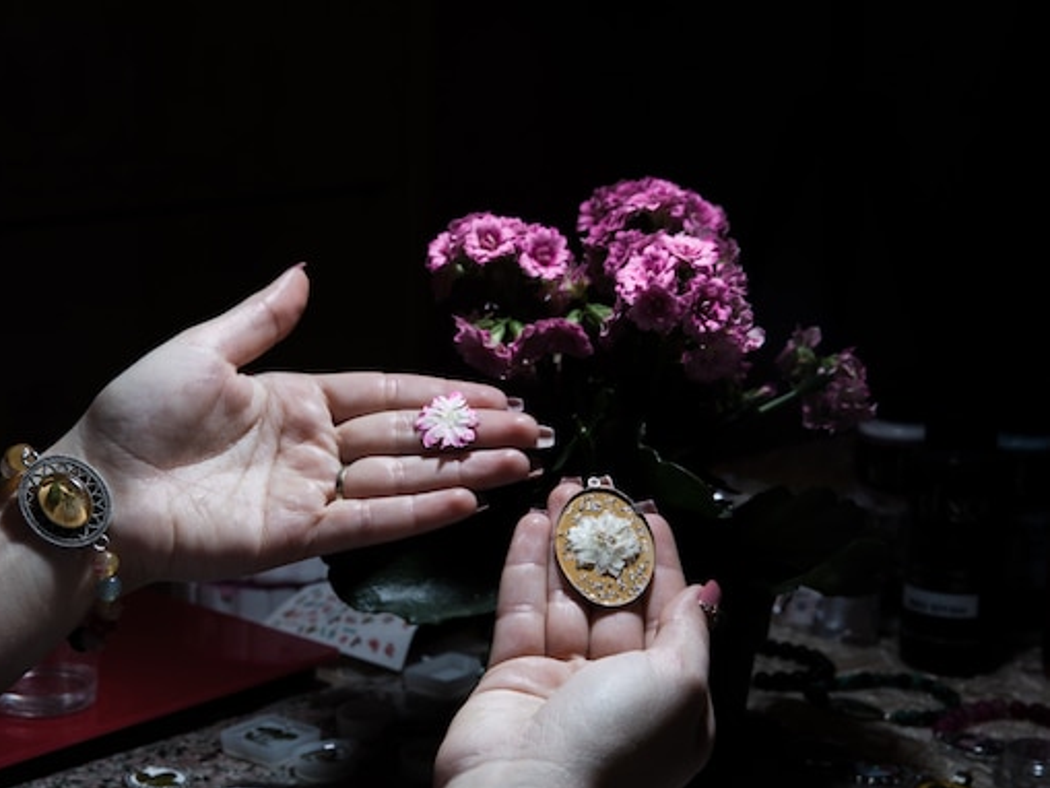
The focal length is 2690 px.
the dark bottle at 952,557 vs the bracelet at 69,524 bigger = dark bottle
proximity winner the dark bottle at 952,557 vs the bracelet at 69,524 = bracelet
